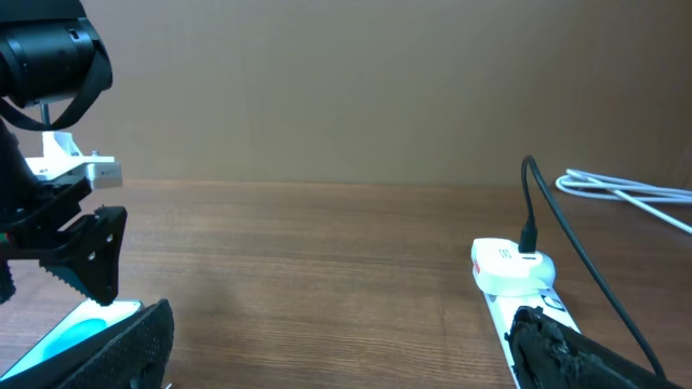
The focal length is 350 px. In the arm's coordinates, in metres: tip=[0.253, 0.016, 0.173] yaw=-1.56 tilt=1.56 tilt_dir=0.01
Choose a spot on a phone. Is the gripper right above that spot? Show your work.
Phone: pixel (65, 335)
Spot straight below the gripper: below the picture
Gap right in the picture: about -0.257 m
Gap up in the picture: about 0.162 m
Picture right, in the arm's axes = (cos(yaw), sin(yaw)) = (cos(-1.56), sin(-1.56)) = (0.011, -1.000)
Picture up, in the arm's axes = (-sin(yaw), cos(yaw)) = (1.000, 0.011)
Move = gap right * picture right + gap up * picture up = -0.257 * (0.011, -1.000) + 0.162 * (1.000, 0.011) = (0.159, 0.259) m
Goal = tip + move = (0.253, 0.016) + (0.159, 0.259) = (0.412, 0.275) m
Length of the move = sqrt(0.159^2 + 0.259^2) = 0.304 m
Lined up (within 0.02 m)? 0.304 >= 0.02, so no
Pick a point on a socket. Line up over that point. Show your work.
Socket: pixel (517, 269)
Spot straight below the gripper: below the picture
Gap right in the picture: about 0.164 m
Gap up in the picture: about 0.197 m
Picture right, in the arm's axes = (cos(yaw), sin(yaw)) = (cos(-1.56), sin(-1.56)) = (0.011, -1.000)
Picture up, in the arm's axes = (-sin(yaw), cos(yaw)) = (1.000, 0.011)
Move = gap right * picture right + gap up * picture up = 0.164 * (0.011, -1.000) + 0.197 * (1.000, 0.011) = (0.199, -0.162) m
Goal = tip + move = (0.253, 0.016) + (0.199, -0.162) = (0.452, -0.146) m
Length of the move = sqrt(0.199^2 + (-0.162)^2) = 0.257 m
Lined up to begin with (within 0.02 m)? 0.257 >= 0.02, so no
